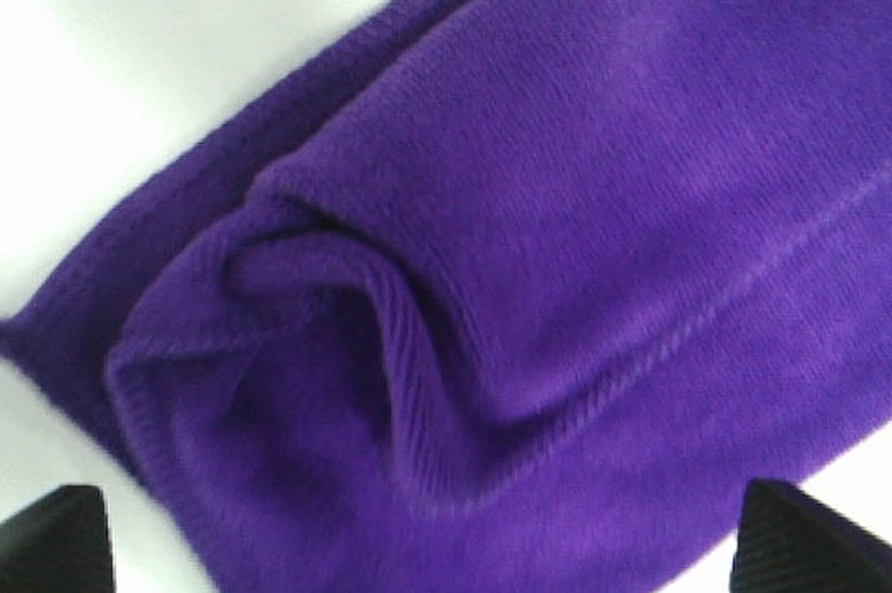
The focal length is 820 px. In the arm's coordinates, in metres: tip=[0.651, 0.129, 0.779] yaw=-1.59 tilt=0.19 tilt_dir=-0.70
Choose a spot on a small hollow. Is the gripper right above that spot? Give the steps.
Small hollow: pixel (339, 322)
Where the gripper would land: (391, 427)
Gap right in the picture ≈ -0.010 m
Gap up in the picture ≈ 0.019 m
Picture right, in the arm's axes = (cos(yaw), sin(yaw)) = (cos(-1.59), sin(-1.59)) = (-0.019, -1.000)
Picture up, in the arm's axes = (-sin(yaw), cos(yaw)) = (1.000, -0.019)
Move = gap right × picture right + gap up × picture up = -0.010 × (-0.019, -1.000) + 0.019 × (1.000, -0.019) = (0.019, 0.010) m
New position = tip + move = (0.651, 0.129) + (0.019, 0.010) = (0.670, 0.139) m
Length of the move = √(0.019² + 0.010²) = 0.021 m
Lined up (within 0.02 m)? 0.021 ≥ 0.02, so no
